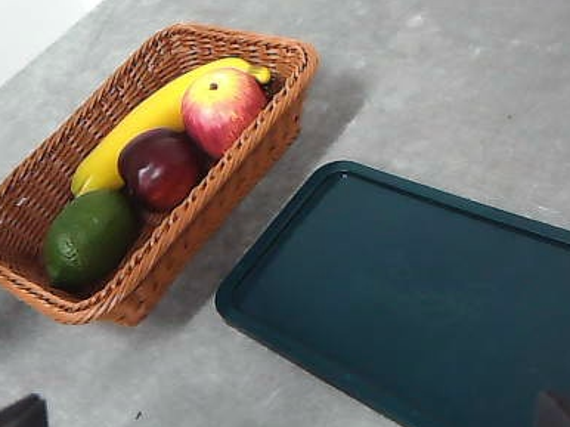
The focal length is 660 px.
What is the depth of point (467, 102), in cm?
54.2
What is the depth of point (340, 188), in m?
0.521
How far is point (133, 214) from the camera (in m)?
0.533
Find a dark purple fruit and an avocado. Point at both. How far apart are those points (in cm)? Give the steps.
Dark purple fruit: pixel (157, 166), depth ≈ 51.2 cm
Avocado: pixel (89, 238), depth ≈ 49.2 cm
Gap in the image plane ≈ 7.3 cm
Depth gap = 51.2 − 49.2 = 2.0 cm
Straight-line distance = √(gap in the image plane² + depth gap²) = √(7.3² + 2.0²) = 7.6 cm
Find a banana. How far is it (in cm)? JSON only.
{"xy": [139, 129], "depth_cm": 56.2}
